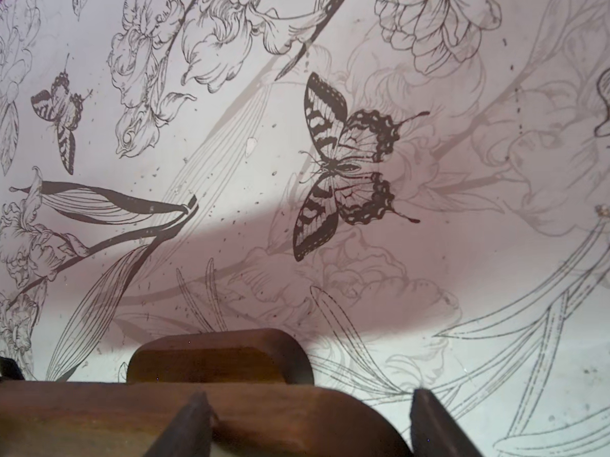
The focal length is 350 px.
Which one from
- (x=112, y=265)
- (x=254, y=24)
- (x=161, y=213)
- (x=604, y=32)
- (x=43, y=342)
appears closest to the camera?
(x=604, y=32)

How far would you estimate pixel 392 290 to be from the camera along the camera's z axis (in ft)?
0.532

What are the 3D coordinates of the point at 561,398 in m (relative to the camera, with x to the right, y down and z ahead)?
(0.097, 0.060, 0.132)

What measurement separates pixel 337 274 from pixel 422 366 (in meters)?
0.054

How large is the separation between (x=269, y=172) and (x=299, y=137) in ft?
0.084

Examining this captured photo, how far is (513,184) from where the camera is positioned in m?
0.138

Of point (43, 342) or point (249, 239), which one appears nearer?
point (249, 239)

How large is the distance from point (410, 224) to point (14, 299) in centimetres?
37.7

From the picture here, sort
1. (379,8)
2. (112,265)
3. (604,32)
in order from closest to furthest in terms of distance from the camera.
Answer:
(604,32) < (379,8) < (112,265)

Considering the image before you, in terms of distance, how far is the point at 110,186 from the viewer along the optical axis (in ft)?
0.868

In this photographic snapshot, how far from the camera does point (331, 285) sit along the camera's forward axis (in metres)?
0.177

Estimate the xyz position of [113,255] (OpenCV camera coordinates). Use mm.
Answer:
(-143, 18, 264)

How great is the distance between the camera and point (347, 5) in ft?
0.559

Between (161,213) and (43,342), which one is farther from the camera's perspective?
(43,342)

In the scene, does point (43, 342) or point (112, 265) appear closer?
point (112, 265)

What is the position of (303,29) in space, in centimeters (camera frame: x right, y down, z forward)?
(0.0, -10.0, 18.2)

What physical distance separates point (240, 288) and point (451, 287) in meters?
0.116

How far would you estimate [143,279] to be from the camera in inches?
9.74

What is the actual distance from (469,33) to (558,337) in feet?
0.393

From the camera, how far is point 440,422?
8.1 cm

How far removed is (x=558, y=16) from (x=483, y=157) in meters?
0.055

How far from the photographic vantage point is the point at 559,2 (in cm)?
12.8

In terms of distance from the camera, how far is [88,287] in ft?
0.917
